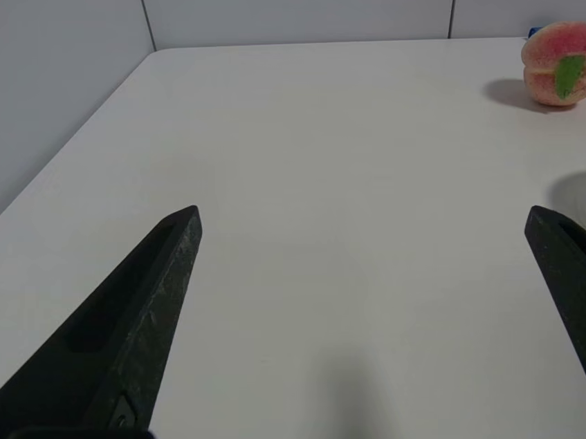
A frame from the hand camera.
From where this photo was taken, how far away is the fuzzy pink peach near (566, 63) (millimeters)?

~371 mm.

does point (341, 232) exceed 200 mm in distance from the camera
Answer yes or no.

Yes.

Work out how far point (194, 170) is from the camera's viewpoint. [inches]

~14.8 in.

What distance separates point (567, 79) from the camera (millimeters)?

~375 mm.

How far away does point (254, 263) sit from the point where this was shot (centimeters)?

~28.4 cm.

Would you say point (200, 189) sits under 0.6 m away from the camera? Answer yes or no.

Yes.

